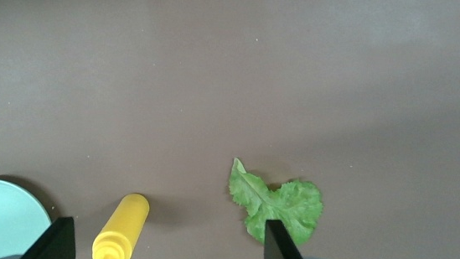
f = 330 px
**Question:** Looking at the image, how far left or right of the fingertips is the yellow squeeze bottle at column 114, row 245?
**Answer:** Left: 8.0 centimetres.

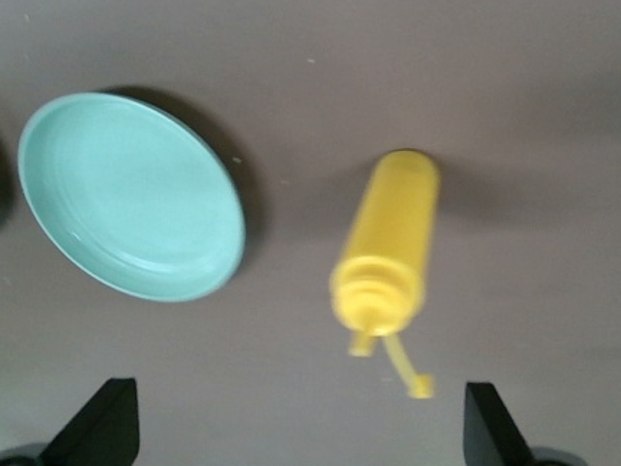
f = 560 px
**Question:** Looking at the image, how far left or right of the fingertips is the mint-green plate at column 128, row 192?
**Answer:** Left: 17.3 centimetres.

